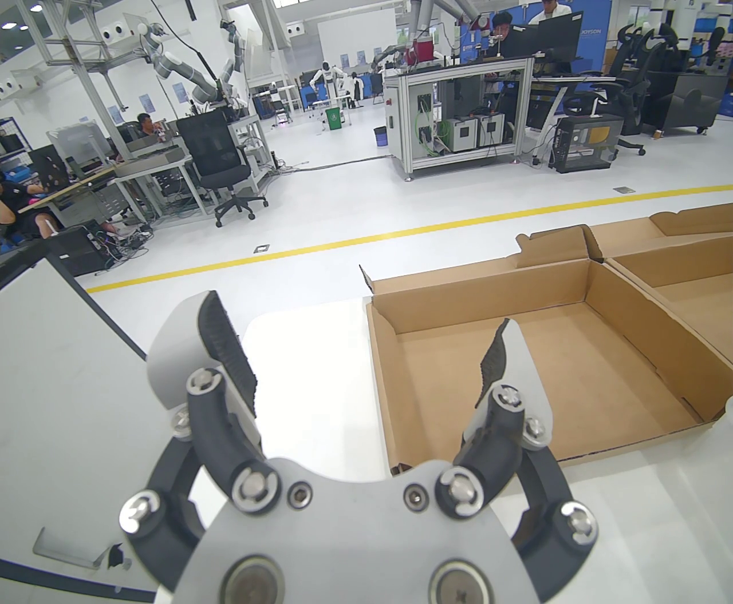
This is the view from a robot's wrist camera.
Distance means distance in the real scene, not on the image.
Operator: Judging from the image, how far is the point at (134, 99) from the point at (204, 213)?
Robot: 2.27 m
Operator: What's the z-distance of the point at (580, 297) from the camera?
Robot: 0.39 m
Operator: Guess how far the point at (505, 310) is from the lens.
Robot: 0.39 m
